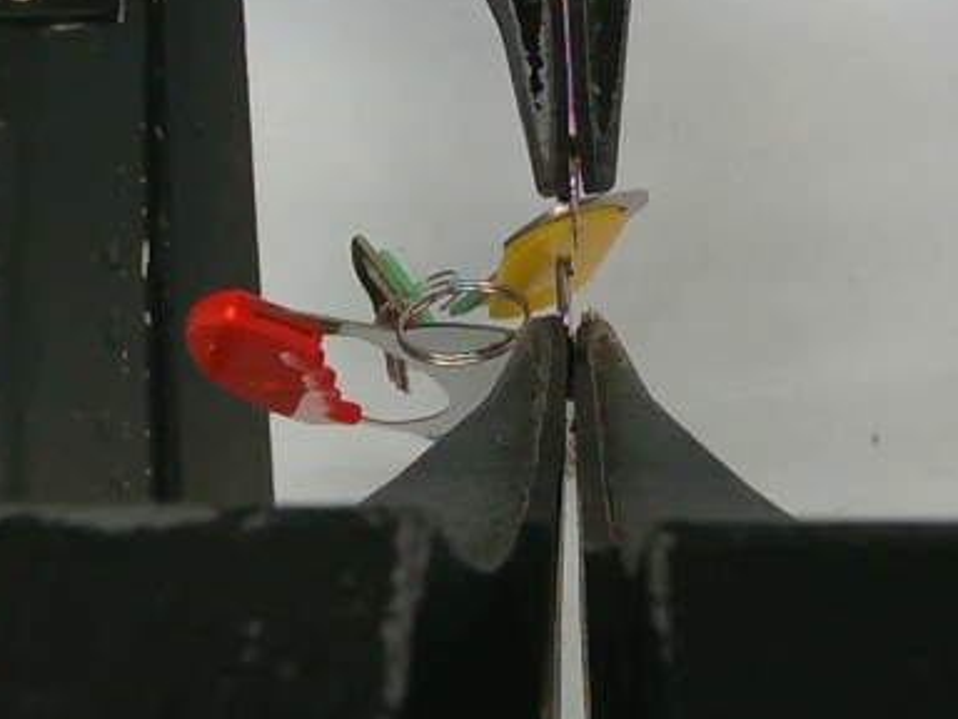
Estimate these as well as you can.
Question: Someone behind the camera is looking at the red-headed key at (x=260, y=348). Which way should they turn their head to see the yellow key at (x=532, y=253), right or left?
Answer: Right.

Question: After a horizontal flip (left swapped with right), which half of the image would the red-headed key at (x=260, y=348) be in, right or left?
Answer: Right.

